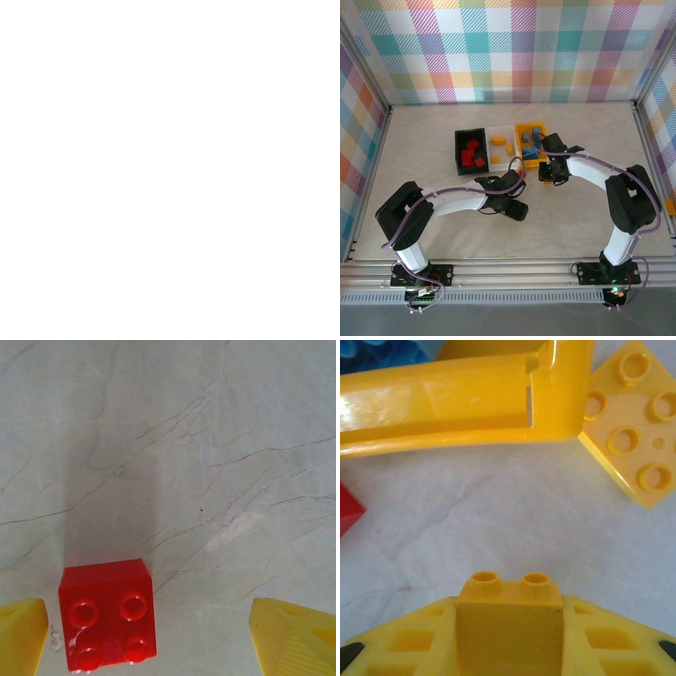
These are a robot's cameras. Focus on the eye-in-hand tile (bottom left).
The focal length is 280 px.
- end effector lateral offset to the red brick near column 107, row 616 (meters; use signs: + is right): -0.014
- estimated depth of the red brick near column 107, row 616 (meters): 0.089
